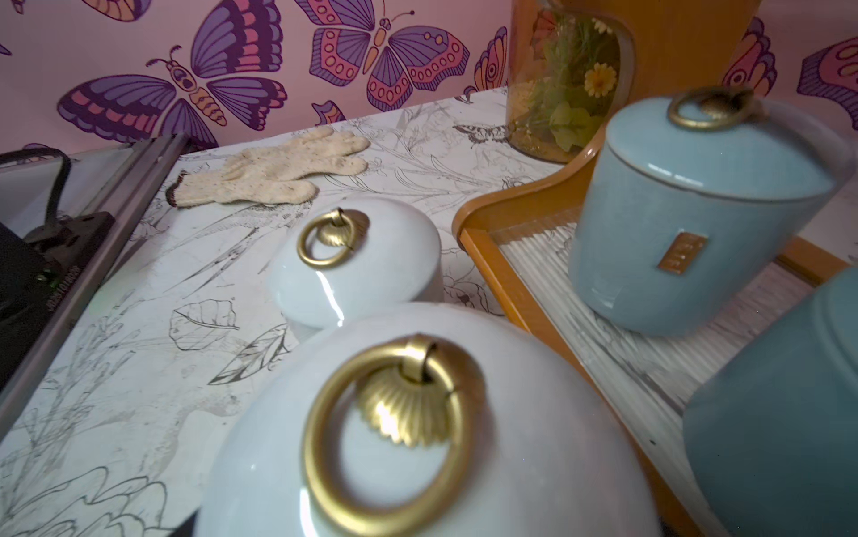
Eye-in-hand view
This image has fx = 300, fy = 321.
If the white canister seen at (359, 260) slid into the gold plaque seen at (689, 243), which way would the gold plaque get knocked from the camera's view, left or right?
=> Right.
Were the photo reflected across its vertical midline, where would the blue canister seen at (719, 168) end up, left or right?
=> Left.
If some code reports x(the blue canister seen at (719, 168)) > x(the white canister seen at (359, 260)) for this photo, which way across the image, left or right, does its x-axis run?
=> Right.
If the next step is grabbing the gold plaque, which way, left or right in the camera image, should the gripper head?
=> Right.
